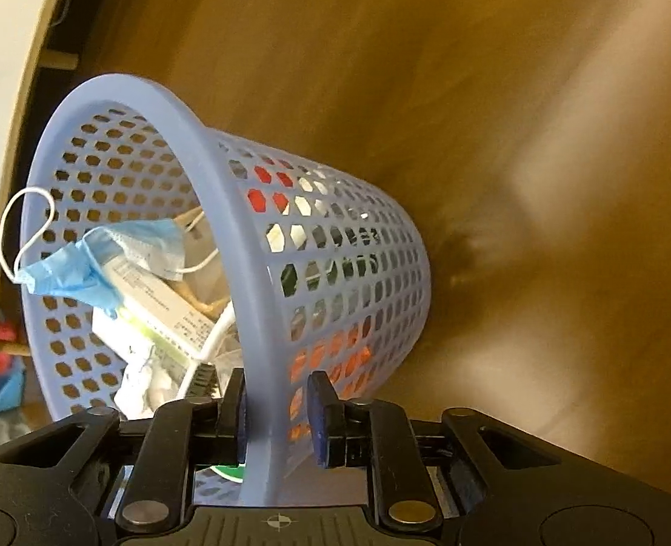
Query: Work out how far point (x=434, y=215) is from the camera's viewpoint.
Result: That's 298 millimetres.
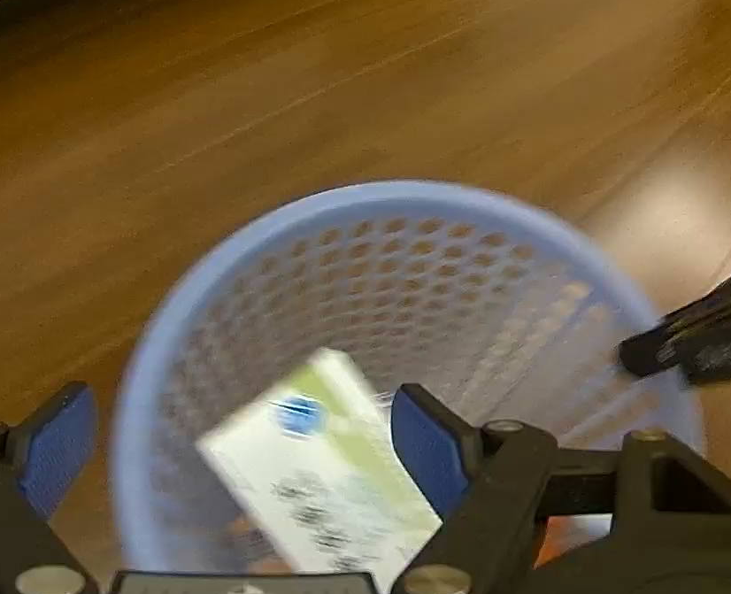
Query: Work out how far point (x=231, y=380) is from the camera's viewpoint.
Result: That's 304 millimetres.
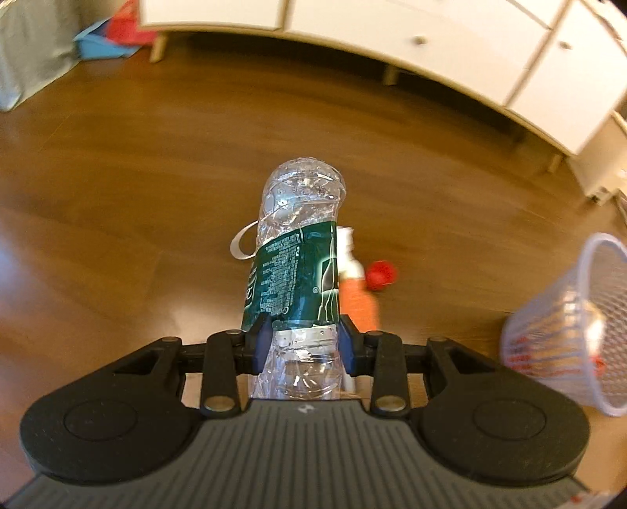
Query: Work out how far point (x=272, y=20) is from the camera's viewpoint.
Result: That's 510 millimetres.
